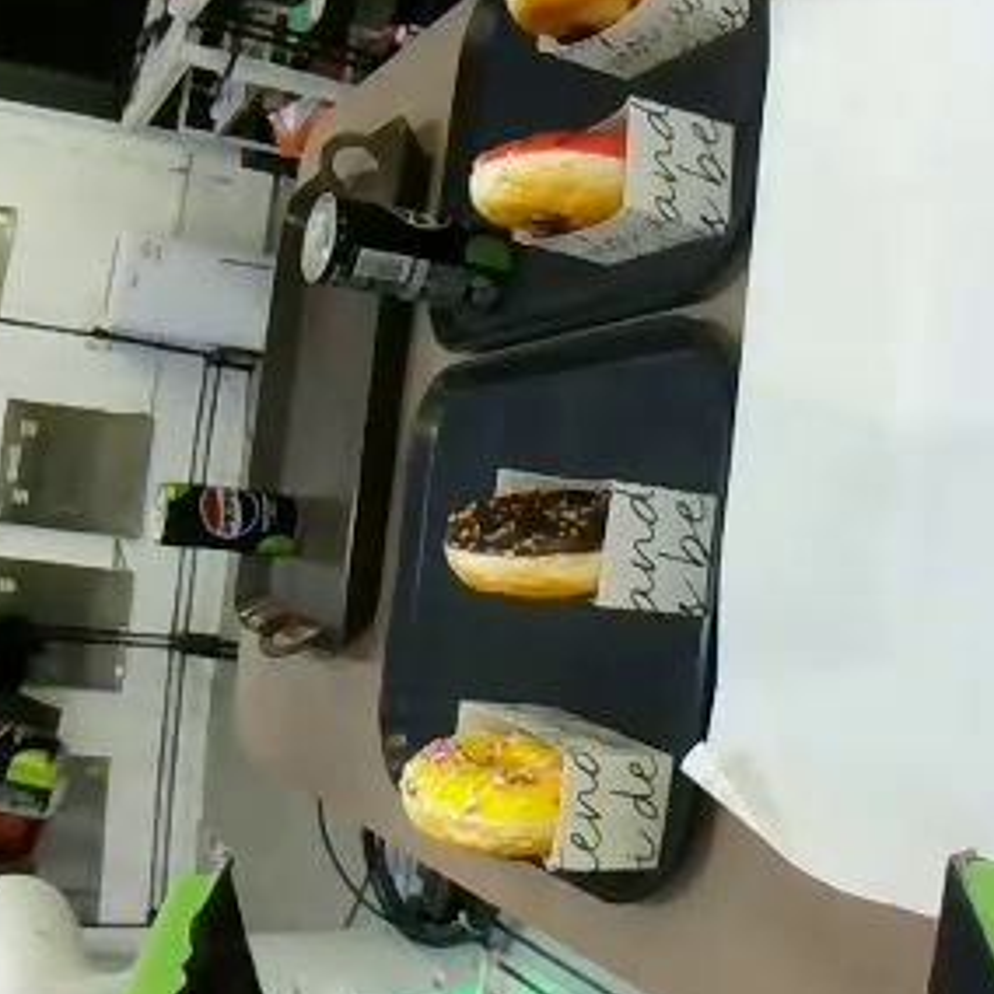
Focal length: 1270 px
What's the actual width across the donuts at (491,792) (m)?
Maybe 0.054 meters.

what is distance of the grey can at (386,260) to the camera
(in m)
Roughly 0.683 meters.

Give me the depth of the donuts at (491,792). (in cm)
I'd estimate 55.0 centimeters.

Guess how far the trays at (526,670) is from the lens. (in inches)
Estimated at 26.2 inches.

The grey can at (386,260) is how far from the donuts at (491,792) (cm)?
Around 30.3 centimeters.

